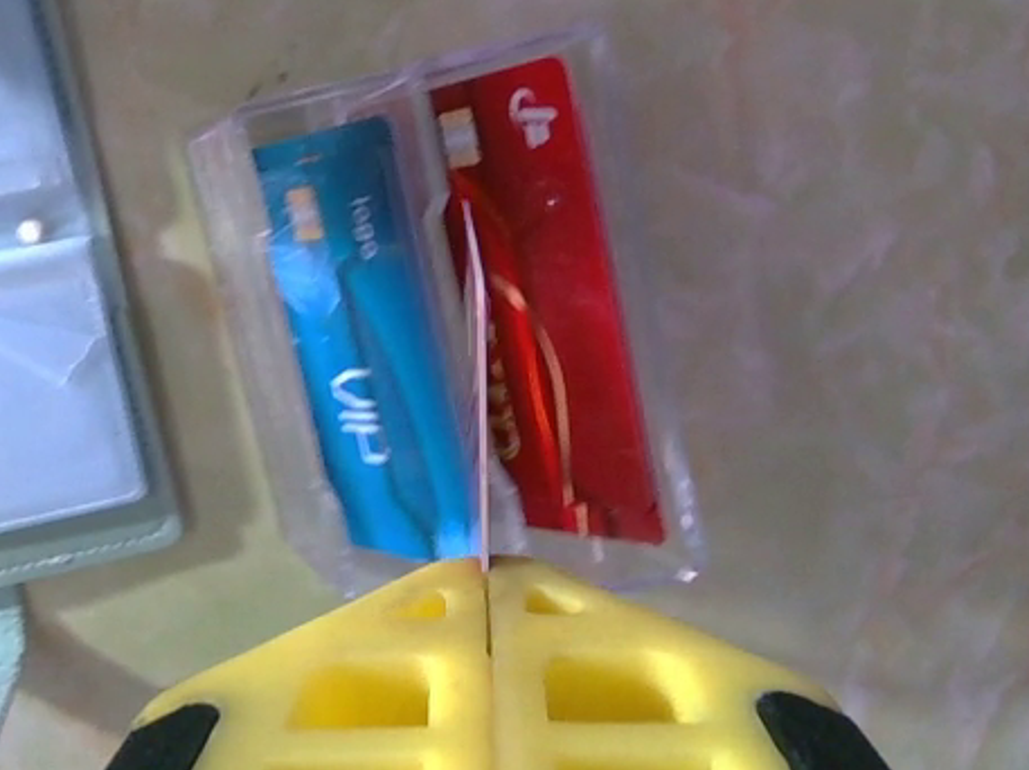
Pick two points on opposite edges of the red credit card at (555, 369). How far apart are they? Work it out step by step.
Actual span ≈ 9.1 cm
Opposite edges: (493, 73), (590, 533)
Span in the image = sqrt((590 - 493)^2 + (533 - 73)^2) = 470 px
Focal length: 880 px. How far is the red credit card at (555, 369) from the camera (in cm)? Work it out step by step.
Depth = focal length * actual span / span in the image = 880 * 9.1 / 470 = 17.0 cm
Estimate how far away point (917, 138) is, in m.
0.23
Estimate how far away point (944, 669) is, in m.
0.24
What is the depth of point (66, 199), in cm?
19.5
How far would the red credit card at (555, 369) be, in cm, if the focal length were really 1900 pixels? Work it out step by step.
Depth = focal length * actual span / span in the image = 1900 * 9.1 / 470 = 36.8 cm
